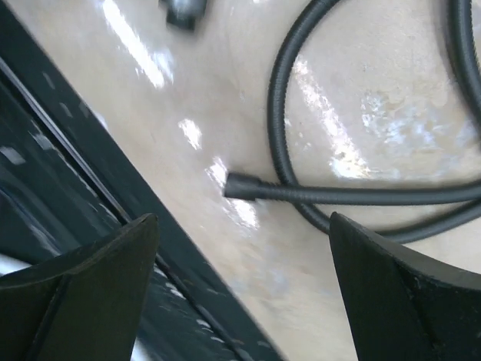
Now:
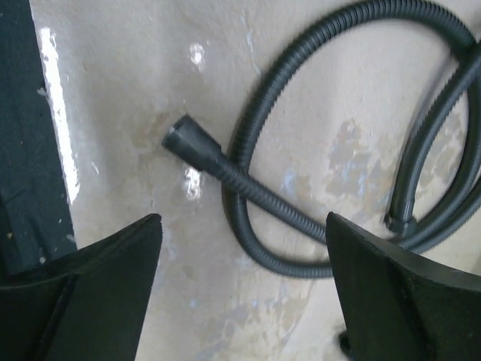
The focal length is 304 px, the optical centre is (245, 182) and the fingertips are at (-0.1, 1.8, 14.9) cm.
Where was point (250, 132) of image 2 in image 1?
[279, 154]
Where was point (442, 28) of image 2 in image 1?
out of view
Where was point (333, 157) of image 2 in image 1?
[371, 129]
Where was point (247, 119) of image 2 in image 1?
[272, 147]
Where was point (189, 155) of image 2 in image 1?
[240, 194]
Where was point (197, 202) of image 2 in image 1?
[277, 219]
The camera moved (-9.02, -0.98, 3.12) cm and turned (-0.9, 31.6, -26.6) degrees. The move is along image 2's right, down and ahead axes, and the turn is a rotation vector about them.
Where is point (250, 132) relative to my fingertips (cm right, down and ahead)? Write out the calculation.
Match in image 1: (279, 154)
Lens distortion: small
Without the rotation = (279, 154) rotated by (0.9, -31.6, 26.6) degrees = (120, 125)
Parallax in x = 120 − 250 = -130 px
Pixels from centre = 120 − 245 = -125 px
Depth = (focal length × move right − pixels from centre × move ahead) ÷ parallax = (304 × (-9.02) − (-125) × 3.12) ÷ (-130) = (-2742.08 − (-390)) ÷ (-130) = -2352.08 ÷ (-130) = 18.1 cm
Right of the camera = (x − centre x) × depth ÷ focal length = (250 − 245) × 18.1 ÷ 304 = 0.3 cm
Down from the camera = (y − centre y) × depth ÷ focal length = (132 − 182) × 18.1 ÷ 304 = -3.0 cm
Offset = (right, down, depth) − fingertips = (0.3, -3.0, 18.1) − (-0.1, 1.8, 14.9) = (0.4, -4.8, 3.2) cm
Between the fingers? no
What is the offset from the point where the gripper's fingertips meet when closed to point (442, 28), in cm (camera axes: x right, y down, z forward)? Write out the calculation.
Match in image 1: out of view, so can't triangulate
Depth by eye ≈ 19.9 cm
Right of the camera ≈ 13.1 cm
Down from the camera ≈ -10.2 cm
Offset = (right, down, depth) − fingertips = (13.1, -10.2, 19.9) − (-0.1, 1.8, 14.9) = (13.2, -12.0, 5.0) cm
Between the fingers? no
